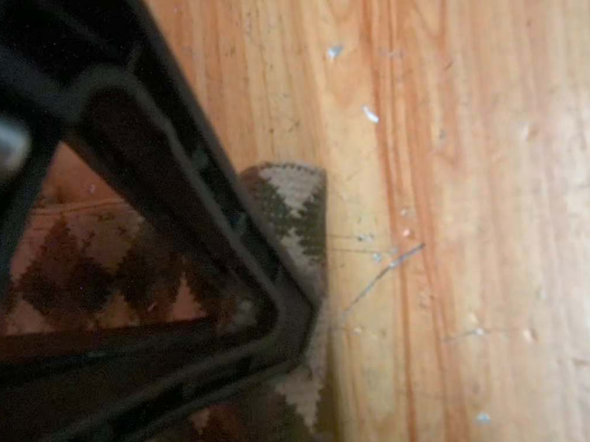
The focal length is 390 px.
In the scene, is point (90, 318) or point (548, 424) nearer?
point (548, 424)

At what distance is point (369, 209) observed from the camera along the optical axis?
0.099 metres

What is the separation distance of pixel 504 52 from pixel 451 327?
6.0 cm

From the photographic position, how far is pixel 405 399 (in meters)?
0.093

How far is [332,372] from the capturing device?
9.8 cm

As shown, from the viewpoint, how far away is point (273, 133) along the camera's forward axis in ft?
0.357

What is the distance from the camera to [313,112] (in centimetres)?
10.6

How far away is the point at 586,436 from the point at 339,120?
0.275 ft

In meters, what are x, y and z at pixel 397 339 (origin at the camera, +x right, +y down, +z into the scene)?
(0.024, 0.026, 0.094)

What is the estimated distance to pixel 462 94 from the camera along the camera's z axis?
0.311 ft

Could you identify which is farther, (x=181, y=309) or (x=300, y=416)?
(x=181, y=309)

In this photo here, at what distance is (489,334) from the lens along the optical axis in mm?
89

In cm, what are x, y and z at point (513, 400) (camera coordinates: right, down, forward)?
(4.7, 3.6, 8.6)

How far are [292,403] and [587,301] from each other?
64 millimetres

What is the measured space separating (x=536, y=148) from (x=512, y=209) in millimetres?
13

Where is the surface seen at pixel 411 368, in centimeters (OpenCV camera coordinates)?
(2.7, 3.3, 9.3)

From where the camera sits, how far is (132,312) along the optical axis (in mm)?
107

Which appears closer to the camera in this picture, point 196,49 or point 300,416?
point 300,416

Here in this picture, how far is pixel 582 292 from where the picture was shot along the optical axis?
8.4cm
